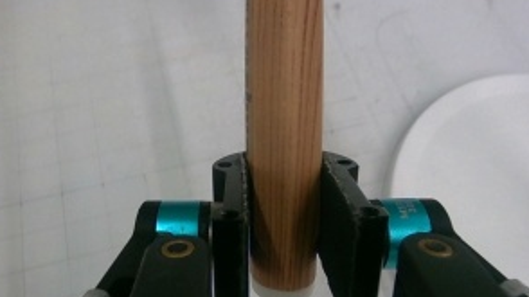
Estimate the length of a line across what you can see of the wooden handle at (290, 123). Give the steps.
True size: about 1.6 cm
Endpoints: (247, 123), (321, 123)
Size in the image = 321 - 247 = 74 px
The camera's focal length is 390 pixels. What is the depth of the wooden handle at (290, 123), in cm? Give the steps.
Distance = focal length * true size / size in the image = 390 * 1.6 / 74 = 8.4 cm
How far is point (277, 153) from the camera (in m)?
0.08
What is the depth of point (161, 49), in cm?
27.0
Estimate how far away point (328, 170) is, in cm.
8.6
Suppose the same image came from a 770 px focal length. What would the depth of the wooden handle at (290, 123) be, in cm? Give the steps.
Distance = focal length * true size / size in the image = 770 * 1.6 / 74 = 16.6 cm
